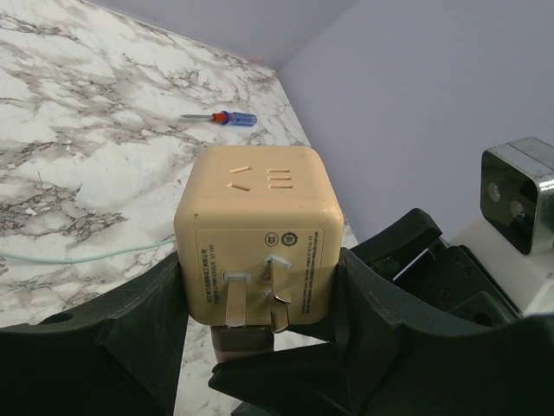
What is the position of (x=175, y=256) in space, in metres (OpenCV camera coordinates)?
(-0.040, 0.017, 0.129)

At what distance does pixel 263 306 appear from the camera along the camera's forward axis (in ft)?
0.41

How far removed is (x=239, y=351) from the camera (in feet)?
0.46

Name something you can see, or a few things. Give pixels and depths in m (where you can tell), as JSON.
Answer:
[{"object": "thin green wire", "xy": [87, 258]}, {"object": "beige cube socket", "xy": [260, 217], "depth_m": 0.108}]

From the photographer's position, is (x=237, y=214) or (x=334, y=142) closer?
(x=237, y=214)

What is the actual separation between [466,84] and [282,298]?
0.74 m

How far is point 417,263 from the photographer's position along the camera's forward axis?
0.19 m

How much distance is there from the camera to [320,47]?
0.83m

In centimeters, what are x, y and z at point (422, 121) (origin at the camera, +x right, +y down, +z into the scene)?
(31.1, -19.7, 73.5)

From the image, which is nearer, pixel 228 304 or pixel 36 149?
pixel 228 304

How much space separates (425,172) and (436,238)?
2.040 feet

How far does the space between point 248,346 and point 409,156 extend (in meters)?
0.71

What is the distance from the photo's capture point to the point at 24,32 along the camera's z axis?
382 mm

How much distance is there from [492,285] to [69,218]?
0.35 metres

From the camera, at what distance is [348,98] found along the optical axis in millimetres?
817

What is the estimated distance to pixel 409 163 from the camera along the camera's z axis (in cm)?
76.2

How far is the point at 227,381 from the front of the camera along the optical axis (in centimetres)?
14.5
